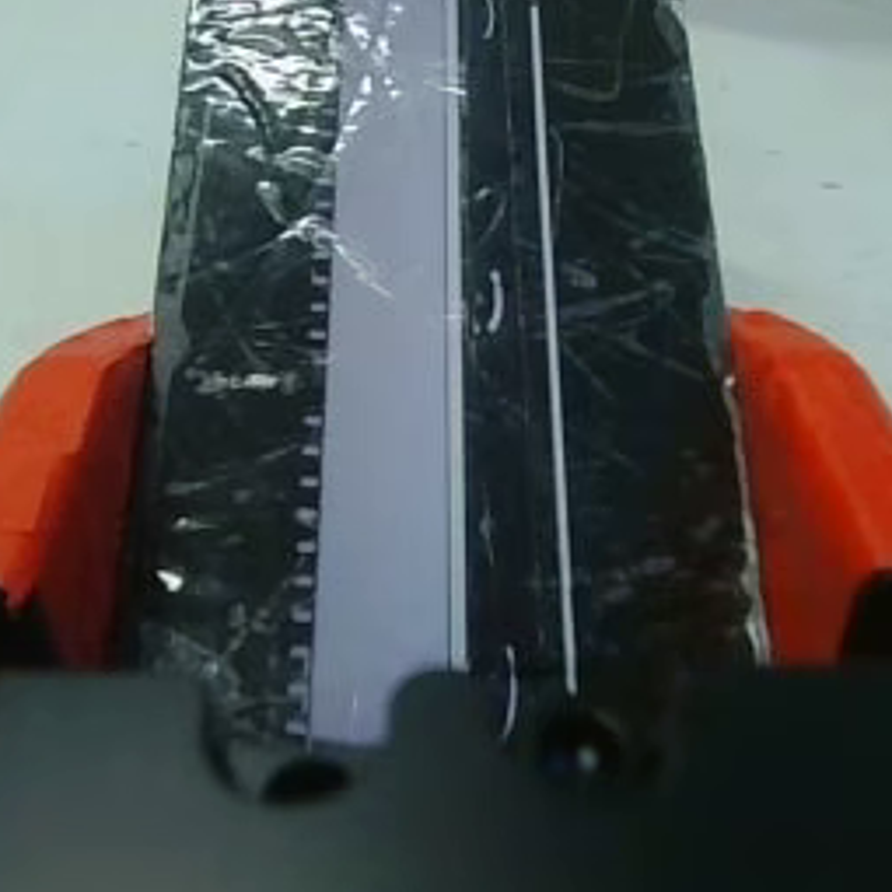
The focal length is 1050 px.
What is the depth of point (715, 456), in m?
0.11
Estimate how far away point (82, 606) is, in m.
0.09
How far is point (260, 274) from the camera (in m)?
0.12
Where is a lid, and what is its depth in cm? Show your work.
Position in the image: (442, 260)
Opposite edges: (159, 309), (725, 309)
Size in pixels = 725 - 159 = 566 px
Actual size ≈ 6.2 cm
Distance from the camera = focal length × actual size / size in pixels = 1050 × 6.2 / 566 = 11.5 cm
